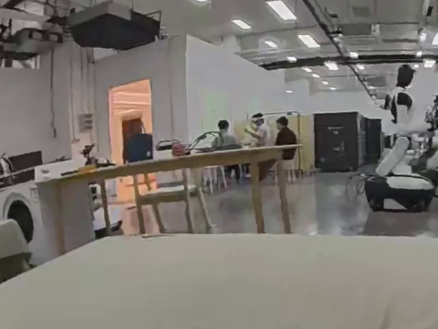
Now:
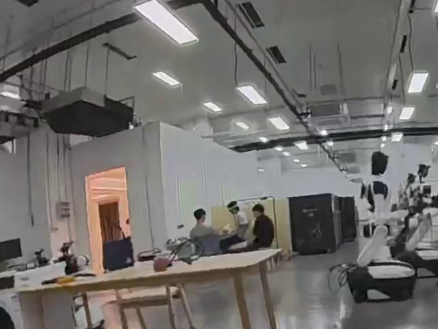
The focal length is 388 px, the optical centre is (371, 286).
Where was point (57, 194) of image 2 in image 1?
[80, 107]
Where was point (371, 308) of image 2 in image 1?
[387, 216]
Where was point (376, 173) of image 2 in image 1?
[401, 85]
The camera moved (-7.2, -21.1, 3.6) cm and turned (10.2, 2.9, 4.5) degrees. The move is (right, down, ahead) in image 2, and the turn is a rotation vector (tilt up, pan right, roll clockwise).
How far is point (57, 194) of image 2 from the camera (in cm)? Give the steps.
Match in image 1: (80, 107)
Lens distortion: too large to triangulate
Estimated depth ≈ 591.0 cm
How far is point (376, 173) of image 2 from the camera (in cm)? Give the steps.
Match in image 1: (401, 85)
Lens distortion: too large to triangulate
Estimated depth ≈ 388.8 cm
